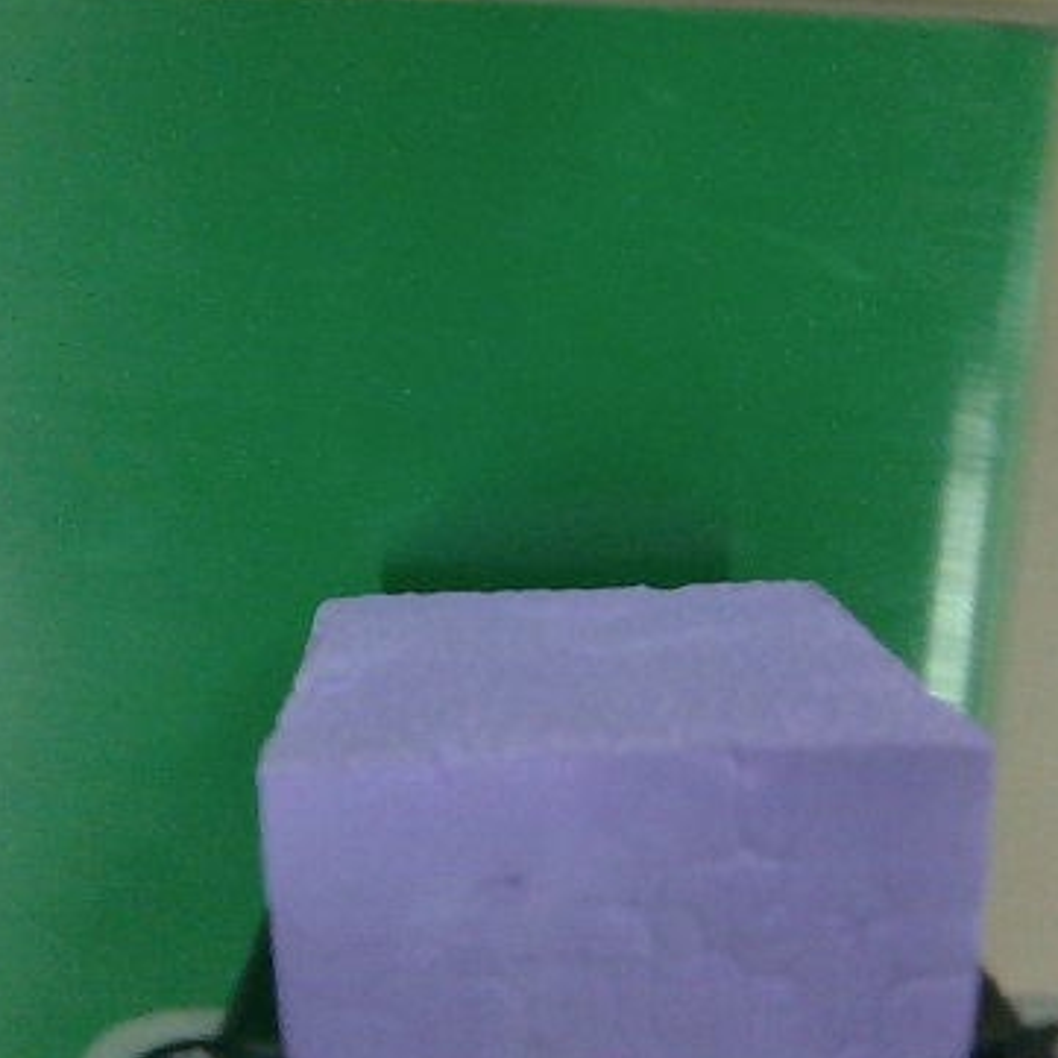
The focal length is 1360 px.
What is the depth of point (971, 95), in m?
0.171
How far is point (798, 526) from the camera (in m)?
0.177
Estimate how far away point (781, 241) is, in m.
0.173
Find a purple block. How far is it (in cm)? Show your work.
Position in the image: (628, 860)
Edge pixels: (268, 860), (986, 860)
Apparent size = 986 − 268 = 718 px
Physical size ≈ 6.0 cm
Distance from the camera = focal length × physical size ÷ apparent size = 1360 × 6.0 ÷ 718 = 11.4 cm
